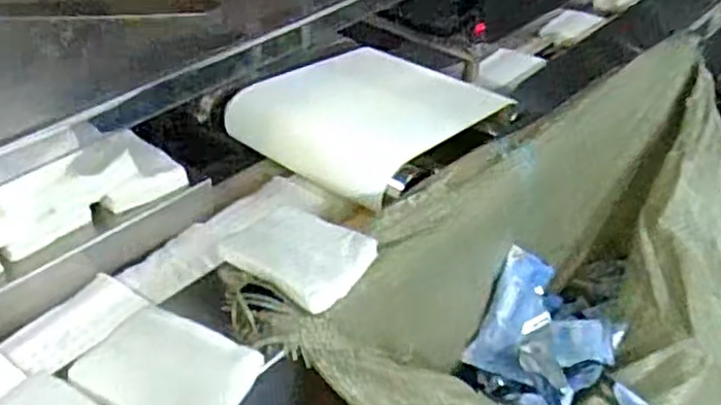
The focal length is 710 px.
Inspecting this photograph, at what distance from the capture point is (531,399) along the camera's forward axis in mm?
724

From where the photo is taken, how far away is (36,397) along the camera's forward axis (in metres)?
0.414

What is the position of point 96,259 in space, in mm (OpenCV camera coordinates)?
(-215, 46, 578)

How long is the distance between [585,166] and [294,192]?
1.087 ft

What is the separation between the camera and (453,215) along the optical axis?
0.613 m

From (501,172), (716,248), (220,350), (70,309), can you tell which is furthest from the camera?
(716,248)

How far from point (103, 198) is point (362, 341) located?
241 mm

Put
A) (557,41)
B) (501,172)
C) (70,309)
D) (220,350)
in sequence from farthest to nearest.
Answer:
(557,41) > (501,172) > (70,309) > (220,350)

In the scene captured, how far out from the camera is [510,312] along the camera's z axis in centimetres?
76.4

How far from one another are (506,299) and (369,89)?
0.270 meters

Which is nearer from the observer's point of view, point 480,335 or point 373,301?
point 373,301

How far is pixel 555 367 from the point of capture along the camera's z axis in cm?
73.2

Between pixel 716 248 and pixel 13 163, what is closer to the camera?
pixel 13 163

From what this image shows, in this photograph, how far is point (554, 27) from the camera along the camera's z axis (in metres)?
1.068

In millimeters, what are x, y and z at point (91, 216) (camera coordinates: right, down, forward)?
(-217, 12, 572)

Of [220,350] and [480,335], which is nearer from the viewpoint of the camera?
[220,350]

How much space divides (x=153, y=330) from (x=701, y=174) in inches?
28.26

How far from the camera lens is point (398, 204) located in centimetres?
55.7

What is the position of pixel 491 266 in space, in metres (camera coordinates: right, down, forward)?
(0.142, 0.069, 0.770)

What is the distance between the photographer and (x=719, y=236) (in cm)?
88.4

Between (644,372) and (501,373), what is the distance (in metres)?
0.169

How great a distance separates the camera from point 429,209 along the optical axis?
1.892 feet

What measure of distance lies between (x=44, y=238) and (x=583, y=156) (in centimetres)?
53.9
